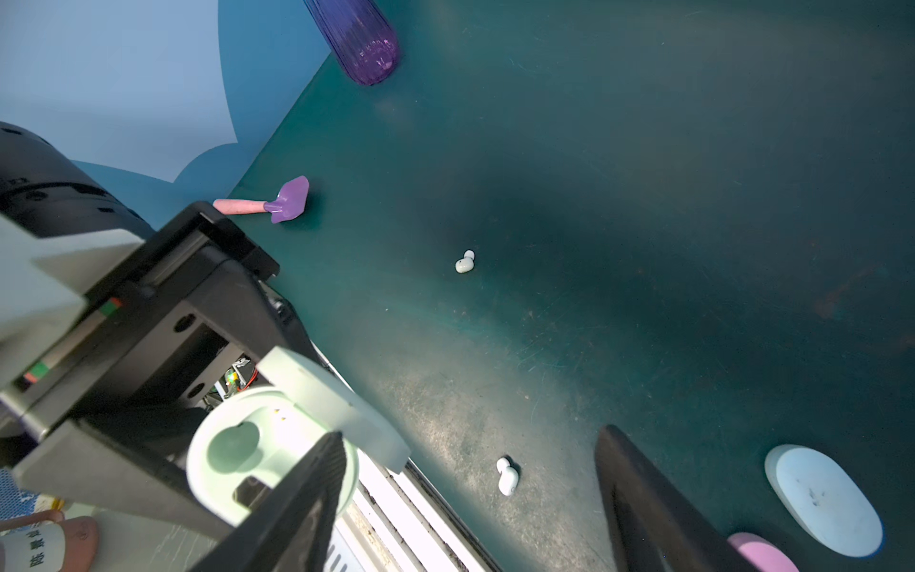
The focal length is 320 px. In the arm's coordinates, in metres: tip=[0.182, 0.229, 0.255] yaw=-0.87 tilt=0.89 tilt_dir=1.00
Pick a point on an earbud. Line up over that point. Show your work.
Earbud: at (510, 475)
Going straight down, the gripper lands at: (550, 417)
Gap right in the image: about -0.039 m
Gap up in the image: about -0.047 m
Image right, in the arm's axes = (cos(yaw), sin(yaw)) = (cos(-0.87), sin(-0.87)) = (0.645, -0.764)
Image up, in the arm's axes = (-sin(yaw), cos(yaw)) = (0.764, 0.645)
Move = gap right * image right + gap up * image up = -0.039 * (0.645, -0.764) + (-0.047) * (0.764, 0.645) = (-0.061, -0.001) m
Target = tip + move = (0.182, 0.229) + (-0.061, -0.001) = (0.121, 0.228) m
Distance to move = sqrt((-0.061)^2 + (-0.001)^2) = 0.061 m
Lined up already (within 0.02 m)? 0.061 >= 0.02, so no
